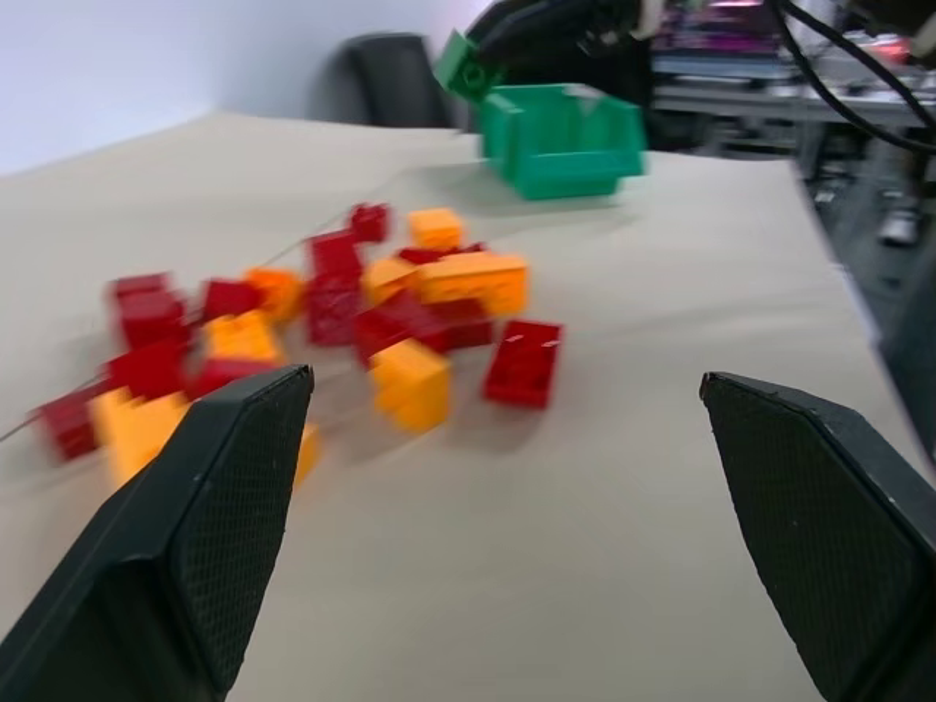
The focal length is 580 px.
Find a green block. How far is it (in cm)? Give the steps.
Position in the image: (462, 76)
Edges: (443, 51), (486, 92)
Apparent size = sqrt((486 - 443)^2 + (92 - 51)^2) = 59 px
Real size: about 3.6 cm
Distance from the camera = focal length * real size / apparent size = 580 * 3.6 / 59 = 35.4 cm
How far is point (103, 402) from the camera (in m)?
0.24
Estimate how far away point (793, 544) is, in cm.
7.4
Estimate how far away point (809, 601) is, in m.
0.07
